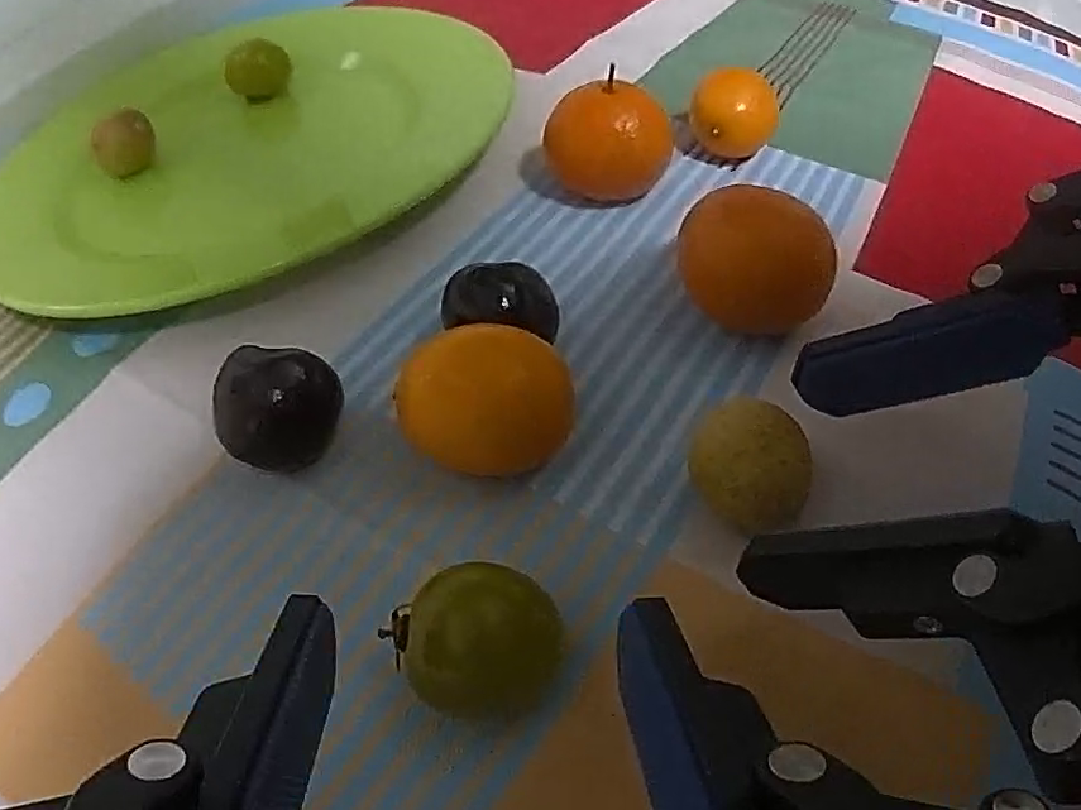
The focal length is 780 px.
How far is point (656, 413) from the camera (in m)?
0.177
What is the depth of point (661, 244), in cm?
21.8
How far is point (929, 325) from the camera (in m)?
0.127
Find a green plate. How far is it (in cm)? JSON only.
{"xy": [357, 168], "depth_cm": 25.4}
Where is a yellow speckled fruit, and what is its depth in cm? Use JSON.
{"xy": [751, 463], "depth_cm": 14.1}
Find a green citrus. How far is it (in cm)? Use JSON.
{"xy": [484, 637], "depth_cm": 12.2}
